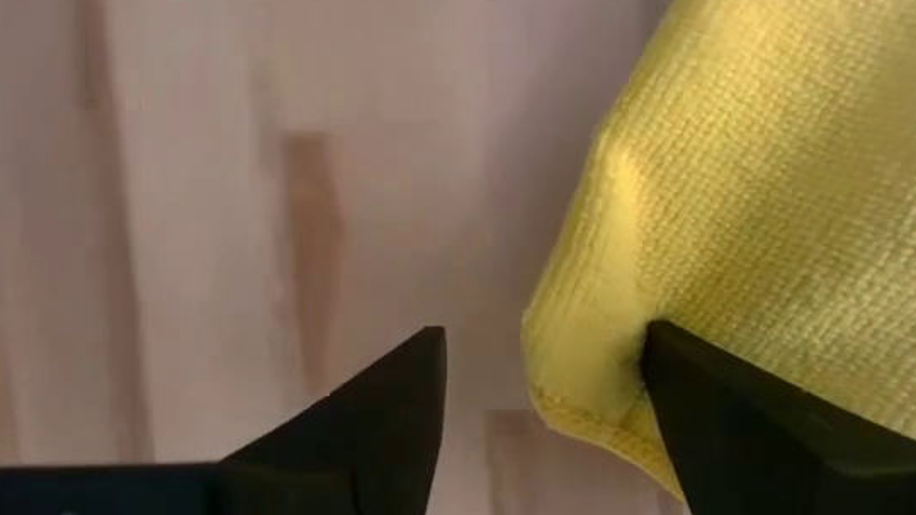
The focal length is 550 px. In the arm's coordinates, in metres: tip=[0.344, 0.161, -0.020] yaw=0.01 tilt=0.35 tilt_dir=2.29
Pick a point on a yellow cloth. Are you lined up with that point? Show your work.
Yellow cloth: at (804, 213)
Going straight down, the gripper lands at: (553, 350)
Offset right in the image ~ 0.041 m
Offset up in the image ~ 0.028 m
Image right, in the arm's axes = (cos(yaw), sin(yaw)) = (cos(0.01), sin(0.01)) = (1.000, 0.010)
Image up, in the arm's axes = (-sin(yaw), cos(yaw)) = (-0.010, 1.000)
Move = offset right * image right + offset up * image up = 0.041 * (1.000, 0.010) + 0.028 * (-0.010, 1.000) = (0.041, 0.028) m
Goal = tip + move = (0.344, 0.161) + (0.041, 0.028) = (0.385, 0.189) m
Length of the move = sqrt(0.041**2 + 0.028**2) = 0.050 m
Lined up (within 0.02 m)? 0.050 >= 0.02, so no
